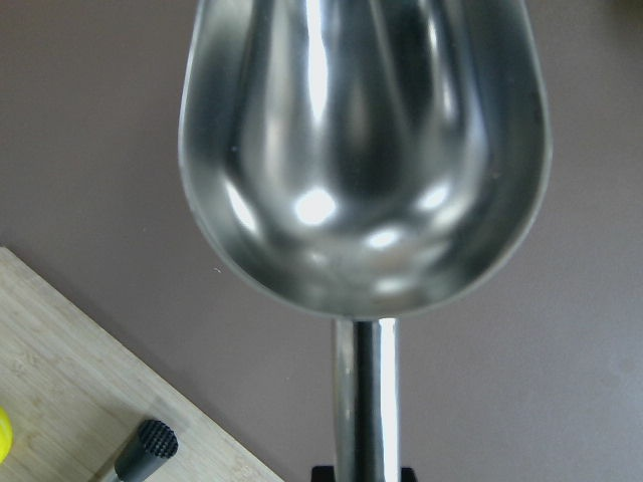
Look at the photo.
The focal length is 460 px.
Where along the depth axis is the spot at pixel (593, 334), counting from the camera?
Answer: 33.6 cm.
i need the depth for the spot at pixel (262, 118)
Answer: 12.2 cm.
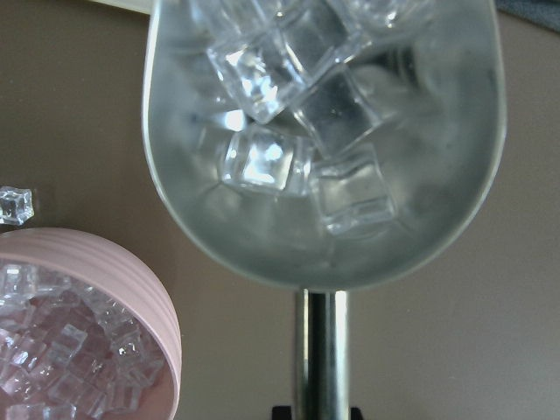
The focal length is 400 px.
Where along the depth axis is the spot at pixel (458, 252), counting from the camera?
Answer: 33.5 cm.
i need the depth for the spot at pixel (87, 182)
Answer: 31.9 cm.
